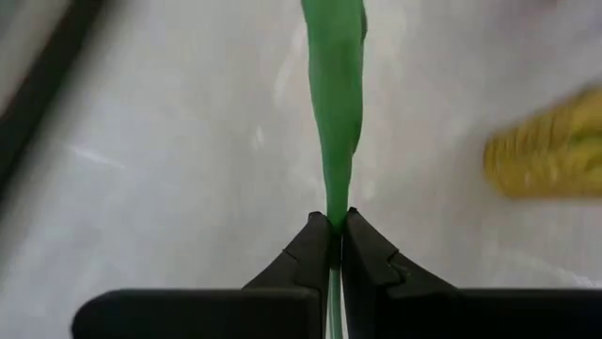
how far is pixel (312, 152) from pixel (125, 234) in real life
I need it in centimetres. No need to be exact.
13 cm
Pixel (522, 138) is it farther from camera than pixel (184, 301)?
yes
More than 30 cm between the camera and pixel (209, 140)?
no
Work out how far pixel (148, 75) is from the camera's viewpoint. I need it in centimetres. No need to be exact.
20 cm
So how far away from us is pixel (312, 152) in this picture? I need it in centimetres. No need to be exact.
21 cm
